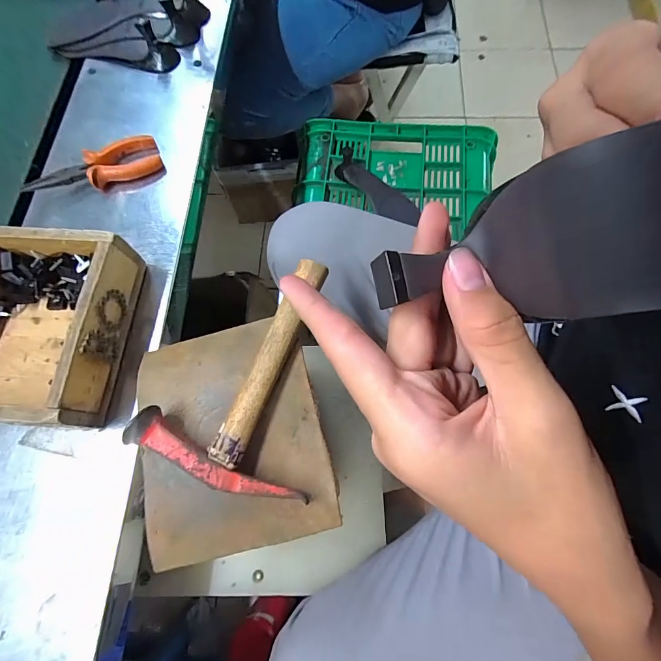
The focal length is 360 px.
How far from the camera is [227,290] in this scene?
0.956m

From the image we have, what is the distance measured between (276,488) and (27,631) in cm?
24.4

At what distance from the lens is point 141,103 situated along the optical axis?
1.609ft

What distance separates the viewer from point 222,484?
27.0cm

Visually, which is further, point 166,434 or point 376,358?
point 166,434

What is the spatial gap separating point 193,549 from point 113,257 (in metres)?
0.269

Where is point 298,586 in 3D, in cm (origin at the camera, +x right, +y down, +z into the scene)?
(-3.5, 28.0, 39.7)

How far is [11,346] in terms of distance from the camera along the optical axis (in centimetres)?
36.6

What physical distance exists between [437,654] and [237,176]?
1.184 m

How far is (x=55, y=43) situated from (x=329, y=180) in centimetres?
47.1

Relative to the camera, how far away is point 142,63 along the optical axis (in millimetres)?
502

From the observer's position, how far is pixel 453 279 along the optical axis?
0.130m

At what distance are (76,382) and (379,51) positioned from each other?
806 mm

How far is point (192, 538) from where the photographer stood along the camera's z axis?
0.281 metres

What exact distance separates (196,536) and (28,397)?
0.721ft

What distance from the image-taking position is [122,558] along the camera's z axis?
1.284 ft

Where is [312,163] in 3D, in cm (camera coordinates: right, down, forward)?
(-3.6, -33.0, 72.0)

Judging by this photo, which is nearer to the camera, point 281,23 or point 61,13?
point 61,13

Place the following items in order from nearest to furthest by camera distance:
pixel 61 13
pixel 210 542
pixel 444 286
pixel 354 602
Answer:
pixel 444 286 → pixel 210 542 → pixel 354 602 → pixel 61 13

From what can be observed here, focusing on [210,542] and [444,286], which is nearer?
[444,286]

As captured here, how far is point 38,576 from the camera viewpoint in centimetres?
30.9

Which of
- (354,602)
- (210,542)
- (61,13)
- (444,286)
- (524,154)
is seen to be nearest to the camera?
(444,286)

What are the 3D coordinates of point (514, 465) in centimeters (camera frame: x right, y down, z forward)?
(5.8, 4.3, 11.5)
